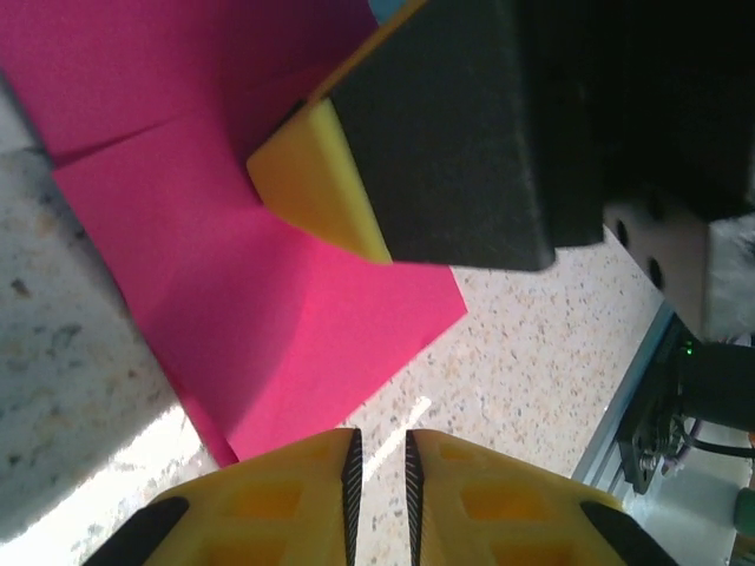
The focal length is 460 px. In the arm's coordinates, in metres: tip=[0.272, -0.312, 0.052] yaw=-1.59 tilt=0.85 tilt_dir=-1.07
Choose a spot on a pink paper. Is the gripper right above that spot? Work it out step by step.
Pink paper: at (276, 329)
Spot straight below the gripper: (272, 399)
Gap right in the image ~ 0.002 m
Gap up in the image ~ 0.019 m
Image right, in the arm's axes = (cos(yaw), sin(yaw)) = (cos(-1.59), sin(-1.59)) = (-0.019, -1.000)
Image up, in the arm's axes = (-sin(yaw), cos(yaw)) = (1.000, -0.019)
Move = gap right * image right + gap up * image up = 0.002 * (-0.019, -1.000) + 0.019 * (1.000, -0.019) = (0.019, -0.002) m
Target = tip + move = (0.272, -0.312) + (0.019, -0.002) = (0.291, -0.314) m
Distance to move = sqrt(0.019**2 + (-0.002)**2) = 0.019 m
Lined up (within 0.02 m)? 0.019 < 0.02, so yes
